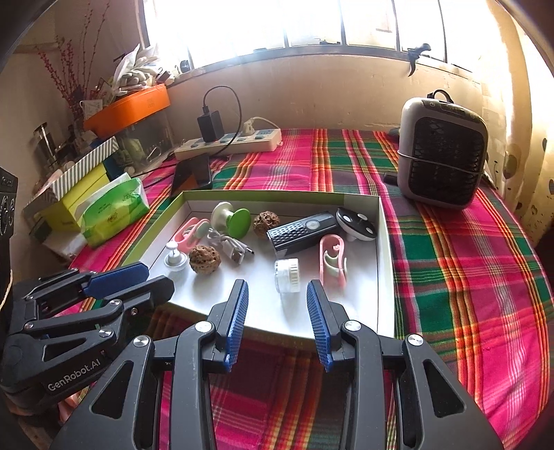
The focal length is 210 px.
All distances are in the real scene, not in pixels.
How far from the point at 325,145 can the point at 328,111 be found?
16.0 cm

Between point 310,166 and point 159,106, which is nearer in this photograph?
point 310,166

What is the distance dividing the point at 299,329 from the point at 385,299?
6.8 centimetres

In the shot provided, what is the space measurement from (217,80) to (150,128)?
0.229 metres

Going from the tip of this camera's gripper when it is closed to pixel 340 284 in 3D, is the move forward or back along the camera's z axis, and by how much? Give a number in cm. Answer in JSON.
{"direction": "forward", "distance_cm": 3.9}

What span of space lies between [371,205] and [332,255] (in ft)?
0.236

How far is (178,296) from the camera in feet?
0.606

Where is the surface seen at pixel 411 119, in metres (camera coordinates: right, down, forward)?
(0.148, -0.122, 0.173)

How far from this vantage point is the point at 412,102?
0.542ft

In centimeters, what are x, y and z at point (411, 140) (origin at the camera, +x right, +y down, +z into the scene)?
(15.1, -10.2, 18.6)

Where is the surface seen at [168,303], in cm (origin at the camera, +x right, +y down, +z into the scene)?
(-8.2, 5.5, 14.3)

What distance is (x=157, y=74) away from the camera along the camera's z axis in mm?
393

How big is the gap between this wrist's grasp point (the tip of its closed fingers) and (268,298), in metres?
0.049

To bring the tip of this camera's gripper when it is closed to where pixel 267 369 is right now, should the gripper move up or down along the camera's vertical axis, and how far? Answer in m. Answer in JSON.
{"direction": "down", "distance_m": 0.062}

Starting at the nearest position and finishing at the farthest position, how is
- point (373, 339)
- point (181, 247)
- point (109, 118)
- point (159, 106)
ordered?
point (373, 339)
point (181, 247)
point (109, 118)
point (159, 106)

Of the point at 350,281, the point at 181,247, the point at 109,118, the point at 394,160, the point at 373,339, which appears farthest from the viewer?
the point at 109,118

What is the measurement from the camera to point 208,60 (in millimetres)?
436

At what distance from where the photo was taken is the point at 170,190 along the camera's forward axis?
1.154 ft

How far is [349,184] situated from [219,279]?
8.32 inches

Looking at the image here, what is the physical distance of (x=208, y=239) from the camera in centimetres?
23.2

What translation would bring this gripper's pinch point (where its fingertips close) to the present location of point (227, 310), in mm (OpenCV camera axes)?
(-22, -2, -42)

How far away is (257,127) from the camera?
48.4cm

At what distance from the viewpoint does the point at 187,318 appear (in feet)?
0.513

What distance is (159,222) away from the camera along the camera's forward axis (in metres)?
0.226

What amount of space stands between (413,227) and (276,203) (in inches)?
6.31

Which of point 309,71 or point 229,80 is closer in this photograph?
point 309,71

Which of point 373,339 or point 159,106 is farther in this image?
point 159,106
